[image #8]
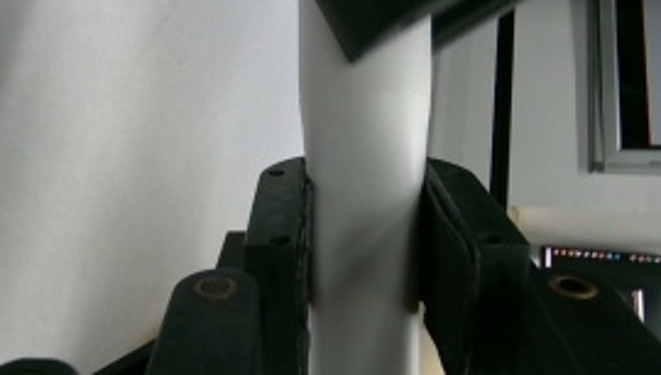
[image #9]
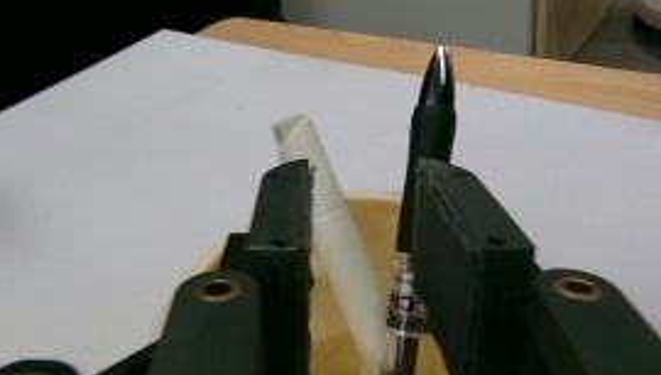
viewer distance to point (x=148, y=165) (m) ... 0.386
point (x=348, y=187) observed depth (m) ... 0.322
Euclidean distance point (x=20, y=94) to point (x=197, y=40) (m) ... 0.538
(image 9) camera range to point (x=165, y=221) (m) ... 0.329
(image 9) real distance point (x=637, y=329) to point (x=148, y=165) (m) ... 0.366
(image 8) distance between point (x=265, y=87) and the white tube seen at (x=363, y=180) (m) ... 0.185
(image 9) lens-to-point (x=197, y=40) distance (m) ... 0.582
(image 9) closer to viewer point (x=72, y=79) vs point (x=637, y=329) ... point (x=637, y=329)
